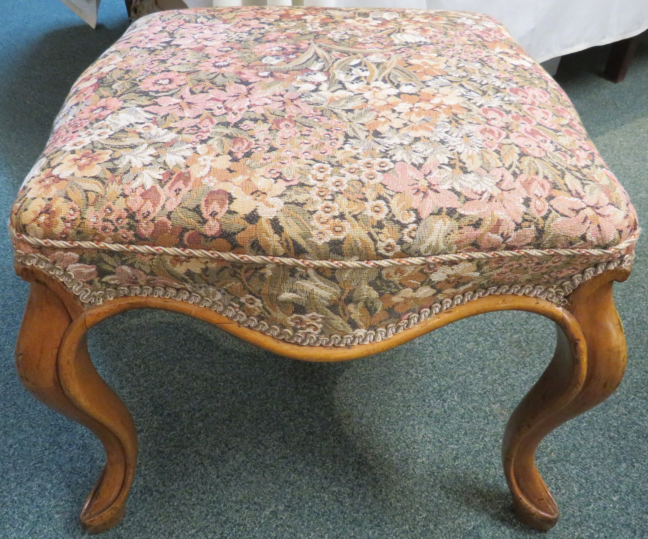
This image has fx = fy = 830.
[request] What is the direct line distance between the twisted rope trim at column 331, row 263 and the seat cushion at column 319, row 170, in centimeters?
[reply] They're about 7.7 centimeters apart.
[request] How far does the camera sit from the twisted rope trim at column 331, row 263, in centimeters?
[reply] 64.2 centimeters from the camera.
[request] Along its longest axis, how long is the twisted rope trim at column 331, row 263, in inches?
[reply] 18.8 inches or so.
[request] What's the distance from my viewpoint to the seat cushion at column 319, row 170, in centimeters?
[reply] Somewhere near 66.1 centimeters.
